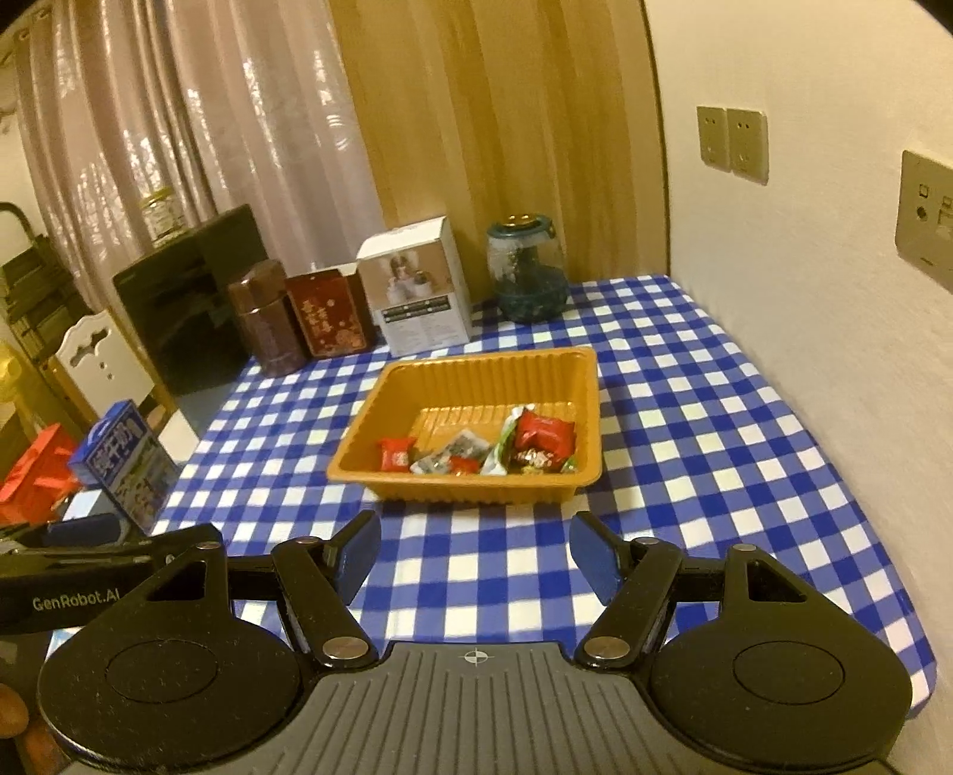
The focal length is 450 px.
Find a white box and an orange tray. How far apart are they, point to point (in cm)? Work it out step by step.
White box: pixel (411, 273), depth ≈ 62.8 cm
Orange tray: pixel (424, 399), depth ≈ 58.7 cm
Offset in the image plane ≈ 18.9 cm
Depth offset = 62.8 - 58.7 = 4.1 cm
Distance = sqrt(offset in the image plane^2 + depth offset^2) = sqrt(18.9^2 + 4.1^2) = 19.3 cm
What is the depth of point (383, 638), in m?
0.347
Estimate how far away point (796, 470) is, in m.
0.378
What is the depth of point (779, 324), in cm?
44.6
